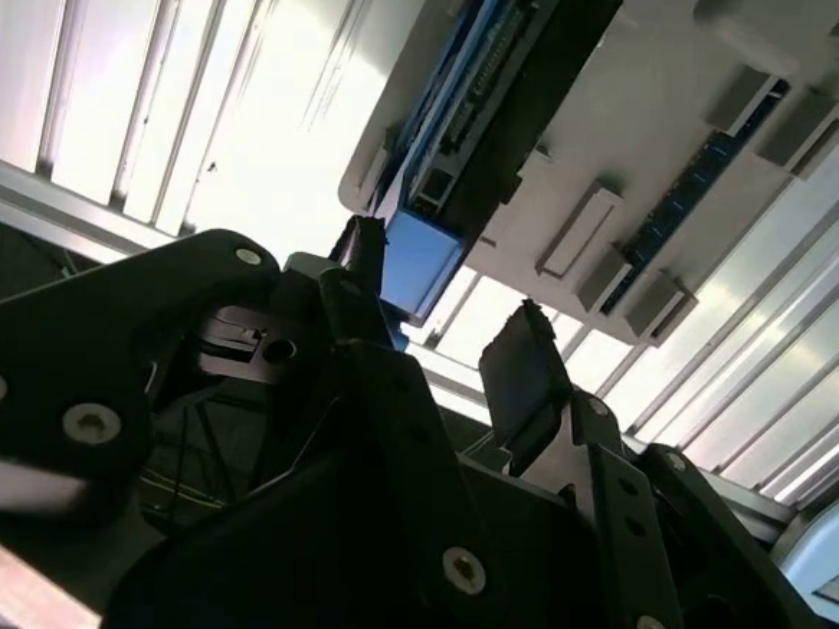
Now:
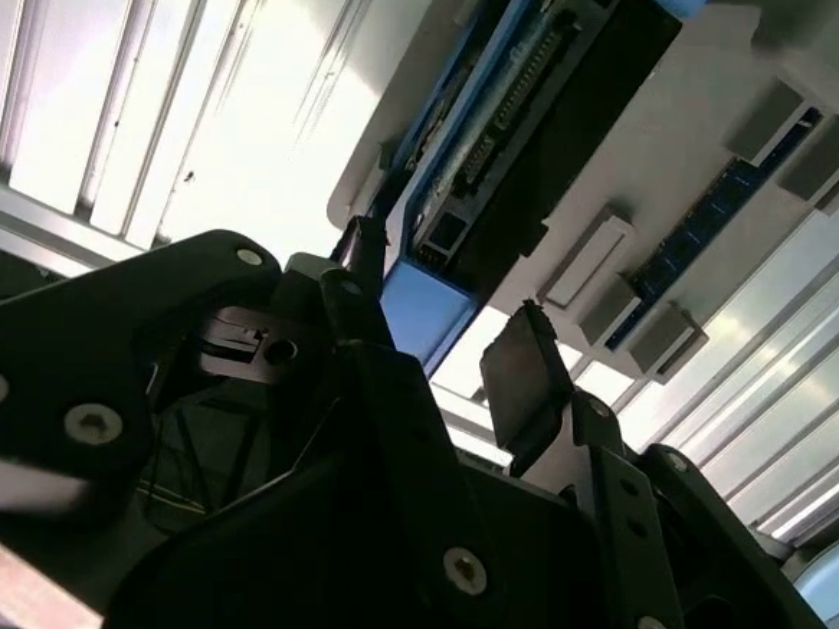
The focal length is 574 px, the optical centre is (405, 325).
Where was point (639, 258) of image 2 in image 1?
[629, 228]
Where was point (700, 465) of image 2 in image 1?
[700, 430]
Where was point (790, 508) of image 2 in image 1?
[791, 471]
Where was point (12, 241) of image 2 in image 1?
[52, 230]
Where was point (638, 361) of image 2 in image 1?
[632, 326]
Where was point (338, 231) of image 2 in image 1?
[349, 212]
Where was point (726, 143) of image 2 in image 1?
[705, 117]
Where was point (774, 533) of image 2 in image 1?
[777, 496]
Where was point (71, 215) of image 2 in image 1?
[106, 205]
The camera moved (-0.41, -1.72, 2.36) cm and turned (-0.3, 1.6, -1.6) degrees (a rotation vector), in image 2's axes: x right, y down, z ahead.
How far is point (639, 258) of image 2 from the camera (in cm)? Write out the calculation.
Match in image 1: (629, 228)
Lens distortion: small
With the camera's turn undone = (629, 228) rotated by (0.3, -1.6, 1.6) degrees = (614, 232)
Parallax in y = 232 - 258 = -26 px
Pixels from centre = 232 - 325 = -93 px
Depth = (focal length · move down - pixels from centre · move ahead) / parallax = (574 · (-1.72) - (-93) · 2.36) / (-26) = (-987.28 - (-219.48)) / (-26) = -767.8 / (-26) = 29.5 cm
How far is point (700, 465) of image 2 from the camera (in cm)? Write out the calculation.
Match in image 1: (700, 430)
Lens distortion: small
With the camera's turn undone = (700, 430) rotated by (0.3, -1.6, 1.6) degrees = (677, 433)
Parallax in y = 433 - 465 = -32 px
Pixels from centre = 433 - 325 = 108 px
Depth = (focal length · move down - pixels from centre · move ahead) / parallax = (574 · (-1.72) - 108 · 2.36) / (-32) = (-987.28 - 254.88) / (-32) = -1242.16 / (-32) = 38.8 cm
